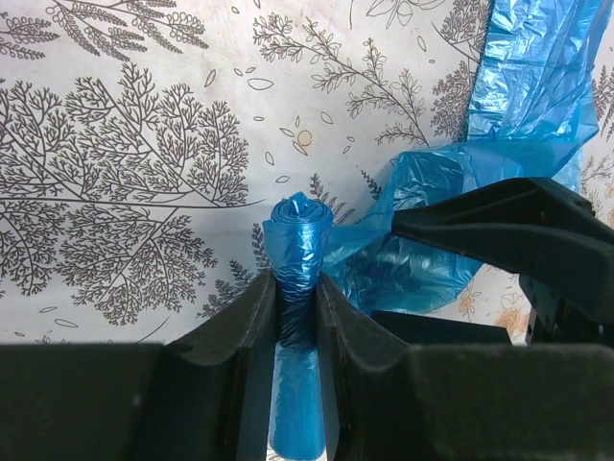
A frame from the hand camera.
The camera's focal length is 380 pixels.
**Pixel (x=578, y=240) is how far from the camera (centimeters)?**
Around 12cm.

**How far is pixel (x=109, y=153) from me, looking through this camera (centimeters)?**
About 14cm.

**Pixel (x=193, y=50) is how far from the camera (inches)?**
It's 6in away.

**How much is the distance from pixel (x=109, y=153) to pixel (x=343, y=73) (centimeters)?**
Best guess: 11cm.

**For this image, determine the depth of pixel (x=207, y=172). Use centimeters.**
The depth is 16cm.

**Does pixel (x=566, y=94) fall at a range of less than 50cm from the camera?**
Yes.

